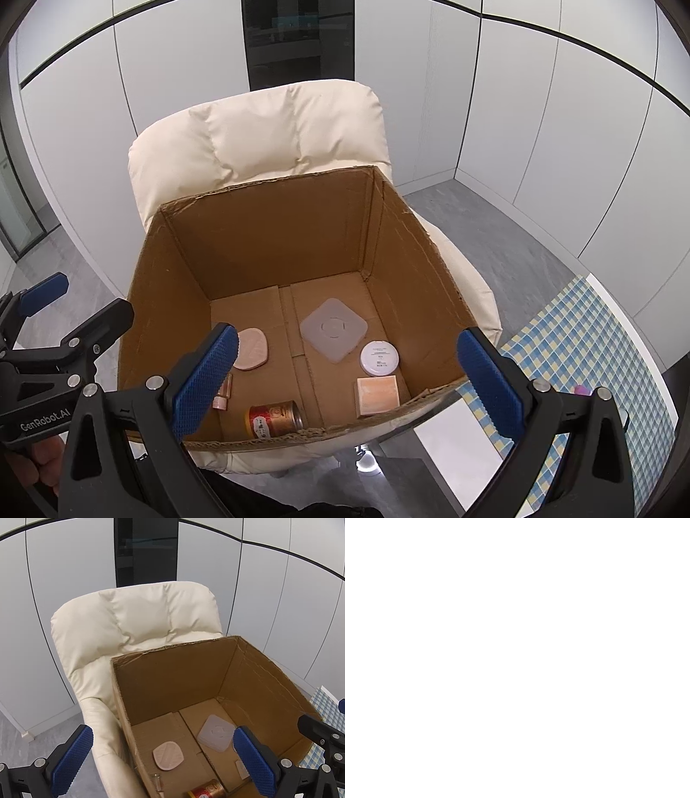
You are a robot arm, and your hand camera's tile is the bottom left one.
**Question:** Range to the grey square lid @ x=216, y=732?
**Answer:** Around 367 millimeters

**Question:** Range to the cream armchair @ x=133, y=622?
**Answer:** Around 451 millimeters

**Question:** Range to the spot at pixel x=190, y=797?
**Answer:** Around 228 millimeters

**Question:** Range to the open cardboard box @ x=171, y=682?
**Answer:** Around 363 millimeters

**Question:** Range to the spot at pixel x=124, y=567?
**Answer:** Around 684 millimeters

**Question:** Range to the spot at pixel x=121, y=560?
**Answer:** Around 654 millimeters

